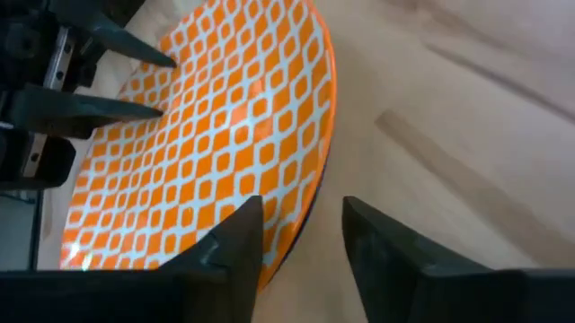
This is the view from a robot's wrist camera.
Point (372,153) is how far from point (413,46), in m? roughly 0.058m
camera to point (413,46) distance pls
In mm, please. I'd estimate 142mm.
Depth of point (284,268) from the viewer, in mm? I'd estimate 137mm.
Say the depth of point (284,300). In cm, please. The depth is 13.1cm.
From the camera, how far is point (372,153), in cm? Close to 13.4cm.
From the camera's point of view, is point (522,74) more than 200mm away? No
